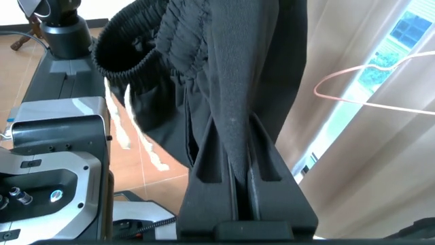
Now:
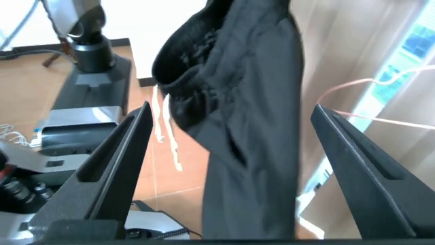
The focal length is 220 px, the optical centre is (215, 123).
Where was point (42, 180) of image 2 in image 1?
[17, 182]
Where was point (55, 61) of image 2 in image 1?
[25, 44]
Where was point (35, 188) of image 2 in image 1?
[10, 194]
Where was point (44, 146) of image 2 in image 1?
[16, 144]
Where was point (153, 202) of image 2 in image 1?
[142, 191]
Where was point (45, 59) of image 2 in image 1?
[13, 41]
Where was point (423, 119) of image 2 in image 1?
[412, 104]
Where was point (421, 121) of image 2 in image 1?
[410, 106]
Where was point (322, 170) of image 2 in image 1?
[309, 154]
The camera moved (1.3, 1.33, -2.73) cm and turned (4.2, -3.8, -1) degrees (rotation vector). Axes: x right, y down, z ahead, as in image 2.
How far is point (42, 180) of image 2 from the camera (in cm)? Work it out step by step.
Match in image 1: (17, 182)
Lens distortion: too large to triangulate
Estimated depth ≈ 36.0 cm
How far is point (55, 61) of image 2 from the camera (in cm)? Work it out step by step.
Match in image 1: (25, 44)
Lens distortion: too large to triangulate
Estimated depth ≈ 221.3 cm
